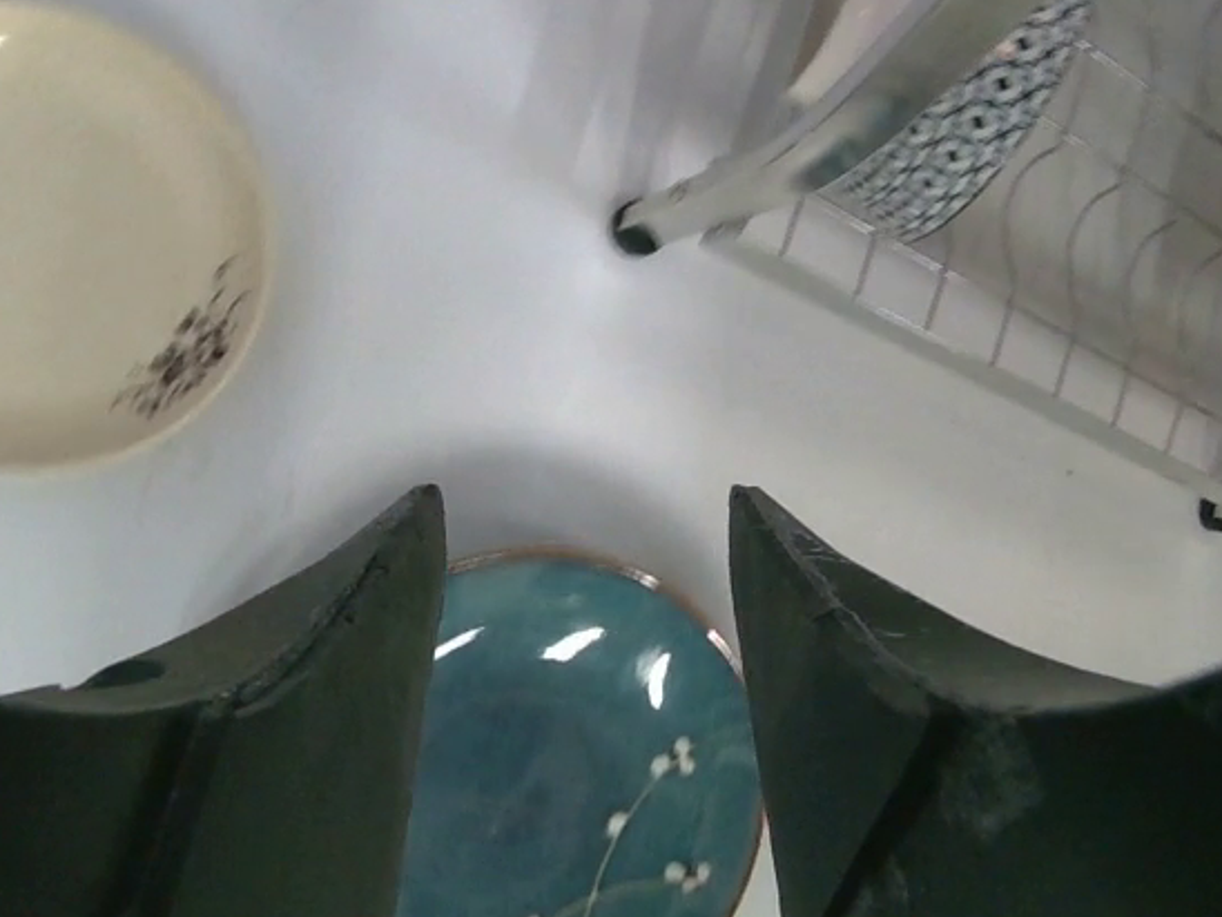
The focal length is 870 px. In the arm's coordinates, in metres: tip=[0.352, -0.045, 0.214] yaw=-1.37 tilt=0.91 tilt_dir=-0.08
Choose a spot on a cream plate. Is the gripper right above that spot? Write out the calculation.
Cream plate: at (72, 275)
Where the gripper would land: (421, 440)
Error right in the picture ≈ -0.118 m
Error up in the picture ≈ 0.060 m
Picture right, in the arm's axes = (cos(yaw), sin(yaw)) = (cos(-1.37), sin(-1.37)) = (0.199, -0.980)
Picture up, in the arm's axes = (-sin(yaw), cos(yaw)) = (0.980, 0.199)
Move = error right × picture right + error up × picture up = -0.118 × (0.199, -0.980) + 0.060 × (0.980, 0.199) = (0.035, 0.128) m
New position = tip + move = (0.352, -0.045) + (0.035, 0.128) = (0.387, 0.083) m
Distance to move = √(0.035² + 0.128²) = 0.133 m
Lined up (within 0.02 m)? 0.133 ≥ 0.02, so no
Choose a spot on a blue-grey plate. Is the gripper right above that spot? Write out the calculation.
Blue-grey plate: at (587, 782)
Where the gripper would land: (421, 440)
Error right in the picture ≈ 0.066 m
Error up in the picture ≈ -0.143 m
Picture right, in the arm's axes = (cos(yaw), sin(yaw)) = (cos(-1.37), sin(-1.37)) = (0.199, -0.980)
Picture up, in the arm's axes = (-sin(yaw), cos(yaw)) = (0.980, 0.199)
Move = error right × picture right + error up × picture up = 0.066 × (0.199, -0.980) + (-0.143) × (0.980, 0.199) = (-0.127, -0.093) m
New position = tip + move = (0.352, -0.045) + (-0.127, -0.093) = (0.225, -0.138) m
Distance to move = √((-0.127)² + (-0.093)²) = 0.157 m
Lined up (within 0.02 m)? 0.157 ≥ 0.02, so no
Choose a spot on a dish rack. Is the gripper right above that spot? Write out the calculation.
Dish rack: at (1078, 286)
Where the gripper would land: (421, 440)
Error right in the picture ≈ 0.337 m
Error up in the picture ≈ 0.070 m
Picture right, in the arm's axes = (cos(yaw), sin(yaw)) = (cos(-1.37), sin(-1.37)) = (0.199, -0.980)
Picture up, in the arm's axes = (-sin(yaw), cos(yaw)) = (0.980, 0.199)
Move = error right × picture right + error up × picture up = 0.337 × (0.199, -0.980) + 0.070 × (0.980, 0.199) = (0.136, -0.316) m
New position = tip + move = (0.352, -0.045) + (0.136, -0.316) = (0.488, -0.361) m
Distance to move = √(0.136² + (-0.316)²) = 0.344 m
Lined up (within 0.02 m)? 0.344 ≥ 0.02, so no
